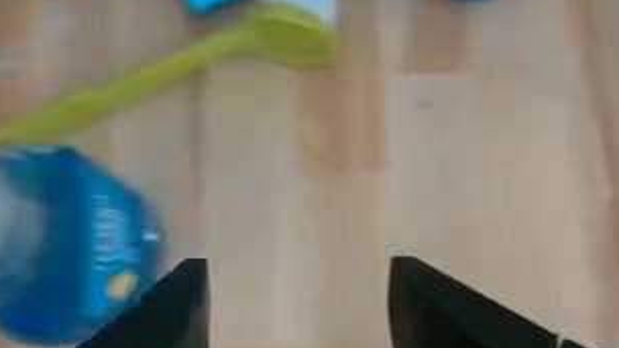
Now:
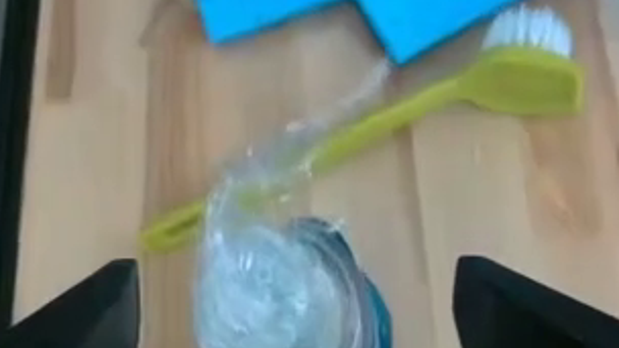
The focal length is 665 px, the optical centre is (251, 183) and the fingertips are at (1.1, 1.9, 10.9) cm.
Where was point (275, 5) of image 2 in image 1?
out of view
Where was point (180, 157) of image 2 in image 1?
[4, 86]
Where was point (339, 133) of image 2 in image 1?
[139, 72]
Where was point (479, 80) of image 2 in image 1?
[256, 33]
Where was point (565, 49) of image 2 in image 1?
[327, 13]
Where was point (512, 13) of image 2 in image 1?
out of view
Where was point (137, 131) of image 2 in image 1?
out of view
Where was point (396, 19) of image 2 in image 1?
out of view
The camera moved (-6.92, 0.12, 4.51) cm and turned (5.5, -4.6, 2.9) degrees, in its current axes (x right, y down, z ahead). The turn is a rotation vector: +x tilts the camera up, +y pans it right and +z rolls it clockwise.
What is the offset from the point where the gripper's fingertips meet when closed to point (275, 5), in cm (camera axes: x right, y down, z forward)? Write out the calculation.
In image 1: out of view, so can't triangulate
Depth by eye ≈ 31.2 cm
Right of the camera = (x − centre x) × depth / focal length = (275 − 251) × 31.2 / 665 = 1.1 cm
Down from the camera = (y − centre y) × depth / focal length = (5 − 183) × 31.2 / 665 = -8.4 cm
From the fingertips = (right, down, depth) − fingertips = (1.1, -8.4, 31.2) − (1.1, 1.9, 10.9) = (0.0, -10.3, 20.3) cm
Between the fingers? no
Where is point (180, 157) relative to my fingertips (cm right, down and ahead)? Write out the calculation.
In image 1: (4, 86)
Lens distortion: small
With the camera's turn undone = (4, 86) rotated by (-5.5, 4.6, -2.9) degrees = (62, 163)
Shift in x = 62 − 180 = -118 px
Pixels from centre = 62 − 251 = -189 px
Depth = (focal length × move right − pixels from centre × move ahead) / shift = (665 × (-6.92) − (-189) × 4.51) / (-118) = (-4601.8 − (-852.39)) / (-118) = -3749.41 / (-118) = 31.8 cm
Right of the camera = (x − centre x) × depth / focal length = (180 − 251) × 31.8 / 665 = -3.4 cm
Down from the camera = (y − centre y) × depth / focal length = (157 − 183) × 31.8 / 665 = -1.2 cm
From the fingertips = (right, down, depth) − fingertips = (-3.4, -1.2, 31.8) − (1.1, 1.9, 10.9) = (-4.5, -3.1, 20.9) cm
Between the fingers? no
